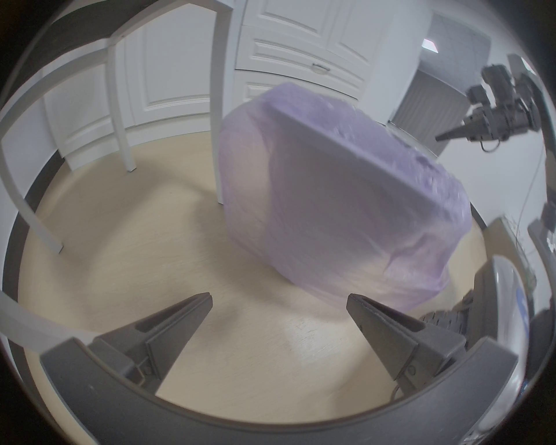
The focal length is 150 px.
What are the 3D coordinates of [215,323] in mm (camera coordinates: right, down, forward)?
(-95, 152, 191)

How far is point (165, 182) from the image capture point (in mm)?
344

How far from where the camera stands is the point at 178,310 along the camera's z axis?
0.063 m

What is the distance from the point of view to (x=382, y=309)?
6.2 centimetres

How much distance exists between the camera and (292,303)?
0.766 feet

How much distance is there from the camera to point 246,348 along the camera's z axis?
0.577 ft

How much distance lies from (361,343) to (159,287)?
36.6 centimetres

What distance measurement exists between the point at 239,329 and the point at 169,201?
1.037 feet

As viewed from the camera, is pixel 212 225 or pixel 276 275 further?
pixel 212 225

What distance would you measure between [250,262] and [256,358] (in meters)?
0.158

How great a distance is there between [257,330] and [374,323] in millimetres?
195

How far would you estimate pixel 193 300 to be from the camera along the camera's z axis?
0.078m

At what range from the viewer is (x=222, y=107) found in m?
0.165

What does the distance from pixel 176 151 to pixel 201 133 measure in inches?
7.01

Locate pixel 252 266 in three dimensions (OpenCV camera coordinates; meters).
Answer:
(-0.047, 0.078, 0.262)

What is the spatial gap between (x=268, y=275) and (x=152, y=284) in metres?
0.210

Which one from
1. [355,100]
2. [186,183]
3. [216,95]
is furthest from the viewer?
[355,100]

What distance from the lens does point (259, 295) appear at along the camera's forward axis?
233mm

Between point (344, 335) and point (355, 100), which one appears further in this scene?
point (355, 100)

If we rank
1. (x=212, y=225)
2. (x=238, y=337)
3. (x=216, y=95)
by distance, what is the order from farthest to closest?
1. (x=212, y=225)
2. (x=238, y=337)
3. (x=216, y=95)

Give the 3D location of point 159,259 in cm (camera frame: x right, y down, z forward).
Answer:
(-22.1, 6.8, 23.0)

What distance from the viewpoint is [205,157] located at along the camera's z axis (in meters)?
0.442

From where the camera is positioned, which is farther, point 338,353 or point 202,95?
point 202,95
